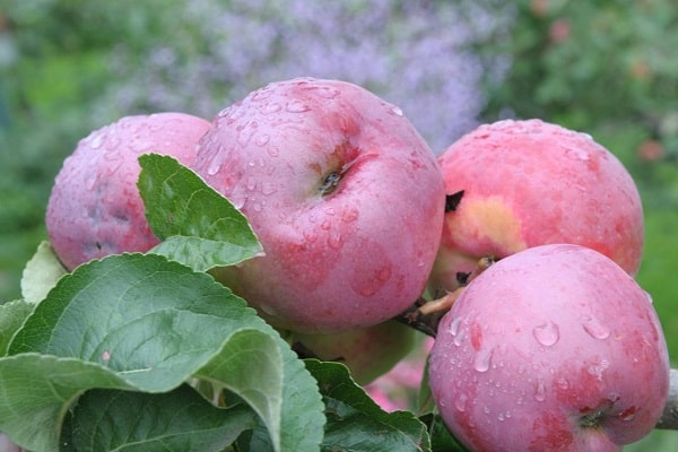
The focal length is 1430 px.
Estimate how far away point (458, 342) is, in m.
0.439
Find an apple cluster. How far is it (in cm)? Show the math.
Pixel: (413, 241)
Edges: (92, 132), (666, 349)
Size in the image = √((666 − 92)² + (349 − 132)²) = 614 px
True size ≈ 19.3 cm
Depth = focal length × true size / size in the image = 1430 × 19.3 / 614 = 44.9 cm
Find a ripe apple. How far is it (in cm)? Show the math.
Pixel: (327, 202)
Edges: (272, 83), (381, 320)
Size in the image = √((381 − 272)² + (320 − 83)²) = 261 px
True size ≈ 8.2 cm
Depth = focal length × true size / size in the image = 1430 × 8.2 / 261 = 44.9 cm
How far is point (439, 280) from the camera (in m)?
0.492
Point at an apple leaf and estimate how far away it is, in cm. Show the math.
Pixel: (192, 217)
Edges: (139, 163), (241, 261)
Size in the image = √((241 − 139)² + (261 − 163)²) = 141 px
True size ≈ 4.3 cm
Depth = focal length × true size / size in the image = 1430 × 4.3 / 141 = 43.6 cm
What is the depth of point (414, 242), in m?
0.452
